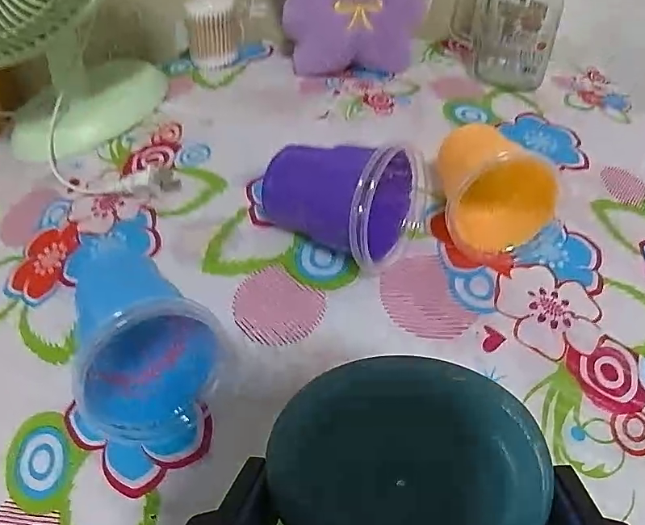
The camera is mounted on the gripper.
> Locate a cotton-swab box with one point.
x=212, y=31
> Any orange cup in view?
yes
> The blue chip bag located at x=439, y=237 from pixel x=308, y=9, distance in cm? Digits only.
blue chip bag not visible
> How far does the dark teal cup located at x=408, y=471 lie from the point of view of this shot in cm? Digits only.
9.1
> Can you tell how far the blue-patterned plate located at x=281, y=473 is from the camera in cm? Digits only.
blue-patterned plate not found
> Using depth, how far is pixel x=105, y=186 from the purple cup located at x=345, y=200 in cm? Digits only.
22.1
